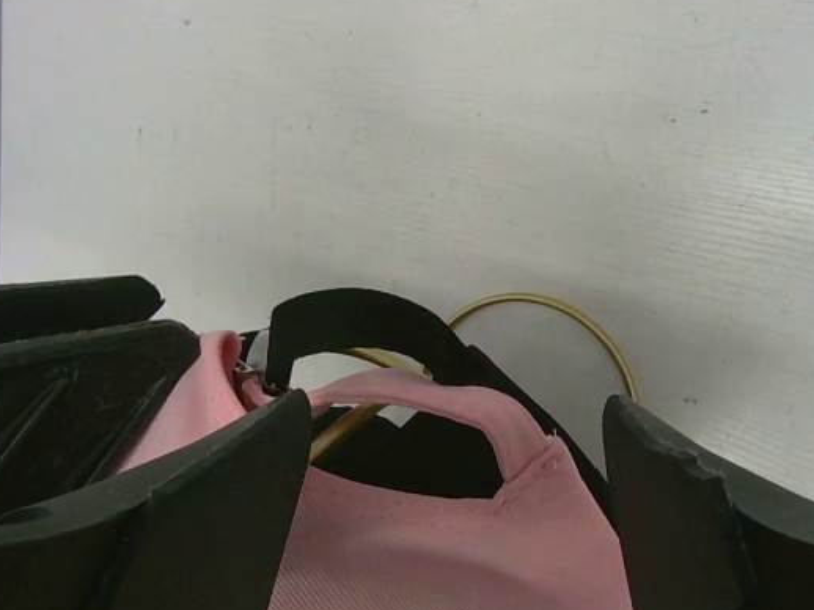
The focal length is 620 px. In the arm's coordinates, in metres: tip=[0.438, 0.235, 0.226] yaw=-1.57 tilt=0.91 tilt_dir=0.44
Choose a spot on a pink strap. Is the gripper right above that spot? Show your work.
Pink strap: at (436, 401)
Where the gripper would land: (474, 401)
Gap right in the picture ≈ -0.008 m
Gap up in the picture ≈ 0.000 m
Picture right, in the arm's axes = (cos(yaw), sin(yaw)) = (cos(-1.57), sin(-1.57)) = (0.001, -1.000)
Picture up, in the arm's axes = (-sin(yaw), cos(yaw)) = (1.000, 0.001)
Move = gap right × picture right + gap up × picture up = -0.008 × (0.001, -1.000) + 0.000 × (1.000, 0.001) = (0.000, 0.008) m
New position = tip + move = (0.438, 0.235) + (0.000, 0.008) = (0.438, 0.243) m
Distance to move = √(0.000² + 0.008²) = 0.008 m
Lined up (within 0.02 m)? 0.008 < 0.02, so yes
